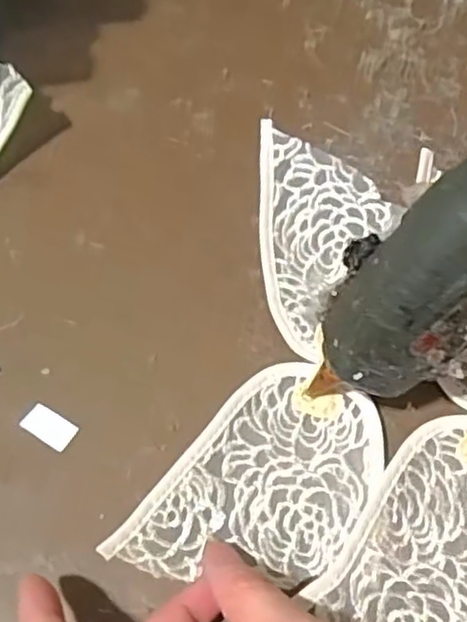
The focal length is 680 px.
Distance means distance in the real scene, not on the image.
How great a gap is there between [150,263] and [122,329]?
0.121ft

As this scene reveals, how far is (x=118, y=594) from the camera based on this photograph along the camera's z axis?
254mm

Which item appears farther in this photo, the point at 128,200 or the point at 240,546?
the point at 128,200

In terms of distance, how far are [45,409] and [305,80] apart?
22.9 centimetres

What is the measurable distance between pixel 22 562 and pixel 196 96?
254mm

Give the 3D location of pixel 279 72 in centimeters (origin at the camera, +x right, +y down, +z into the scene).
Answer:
(2.6, -13.1, 38.9)

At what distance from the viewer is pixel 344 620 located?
0.224 metres

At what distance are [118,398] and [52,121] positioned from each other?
6.44 inches

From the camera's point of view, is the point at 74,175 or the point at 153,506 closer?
the point at 153,506

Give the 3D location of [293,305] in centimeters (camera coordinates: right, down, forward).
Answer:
(2.8, -0.2, 31.4)

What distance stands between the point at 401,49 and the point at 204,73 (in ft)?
0.369

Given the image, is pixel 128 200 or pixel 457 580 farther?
pixel 128 200

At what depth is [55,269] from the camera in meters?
0.329

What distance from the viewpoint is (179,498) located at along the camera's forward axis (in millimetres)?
260

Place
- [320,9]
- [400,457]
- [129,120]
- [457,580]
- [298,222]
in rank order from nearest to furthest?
[457,580] < [400,457] < [298,222] < [129,120] < [320,9]

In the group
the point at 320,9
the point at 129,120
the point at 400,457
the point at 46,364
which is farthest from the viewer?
the point at 320,9

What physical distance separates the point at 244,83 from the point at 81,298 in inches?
6.11

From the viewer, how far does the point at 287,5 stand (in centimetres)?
42.3

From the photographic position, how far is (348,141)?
36.5 cm

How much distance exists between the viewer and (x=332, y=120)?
37.4cm

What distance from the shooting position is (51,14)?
1.347 feet

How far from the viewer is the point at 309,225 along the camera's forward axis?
1.093 ft

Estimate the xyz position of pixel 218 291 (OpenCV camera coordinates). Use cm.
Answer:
(-0.7, -0.9, 32.2)
